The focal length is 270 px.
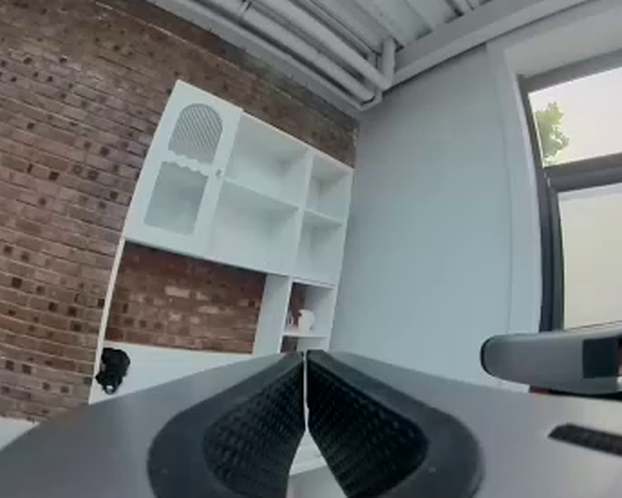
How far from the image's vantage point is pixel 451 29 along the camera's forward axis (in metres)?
1.316

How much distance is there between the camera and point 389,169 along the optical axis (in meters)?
1.692

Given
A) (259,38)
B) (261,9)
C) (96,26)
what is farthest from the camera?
(259,38)

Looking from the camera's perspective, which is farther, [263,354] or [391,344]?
[391,344]

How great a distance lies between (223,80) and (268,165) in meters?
0.583

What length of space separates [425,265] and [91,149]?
1701 mm

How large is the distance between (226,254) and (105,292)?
579 millimetres

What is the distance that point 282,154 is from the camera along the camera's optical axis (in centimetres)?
141.1

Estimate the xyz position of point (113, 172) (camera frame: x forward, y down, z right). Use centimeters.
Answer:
(102.8, -32.6, -88.8)

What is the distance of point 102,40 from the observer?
924 mm

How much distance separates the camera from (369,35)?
1.583 meters

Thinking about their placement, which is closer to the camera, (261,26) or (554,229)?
(554,229)

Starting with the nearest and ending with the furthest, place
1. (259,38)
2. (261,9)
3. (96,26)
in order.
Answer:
(96,26)
(261,9)
(259,38)

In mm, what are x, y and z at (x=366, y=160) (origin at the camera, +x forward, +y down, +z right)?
(1874, -633, 399)

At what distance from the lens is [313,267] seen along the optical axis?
150.9cm

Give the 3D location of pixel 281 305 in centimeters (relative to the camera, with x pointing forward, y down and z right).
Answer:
(124.2, 25.8, -13.6)

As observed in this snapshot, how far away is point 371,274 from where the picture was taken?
5.332 feet

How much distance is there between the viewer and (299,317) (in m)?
1.382

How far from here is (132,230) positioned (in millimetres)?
829

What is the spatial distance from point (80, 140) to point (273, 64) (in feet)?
4.141

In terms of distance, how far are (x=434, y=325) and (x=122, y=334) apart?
1445 mm

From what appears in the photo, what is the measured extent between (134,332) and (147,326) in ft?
0.203
